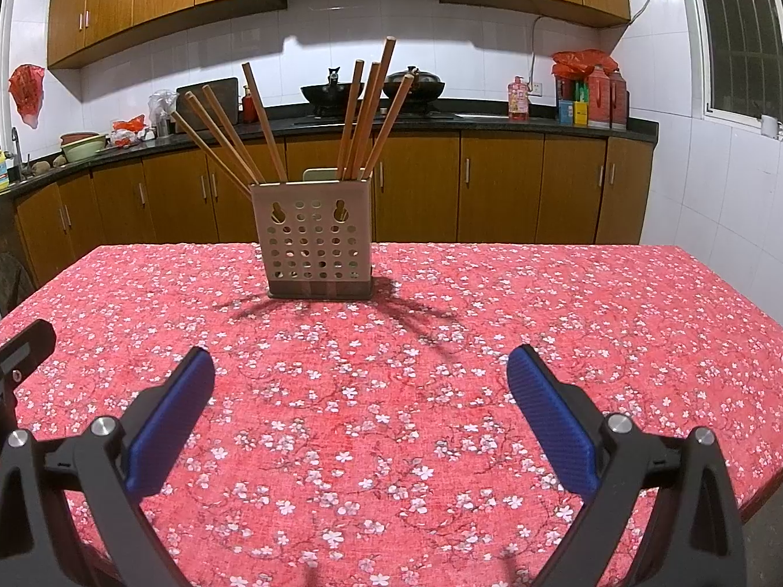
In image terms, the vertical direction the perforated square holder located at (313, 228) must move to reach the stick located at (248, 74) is up.
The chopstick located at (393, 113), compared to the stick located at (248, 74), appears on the right side in the image.
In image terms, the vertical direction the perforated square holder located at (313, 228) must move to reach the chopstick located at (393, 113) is up.
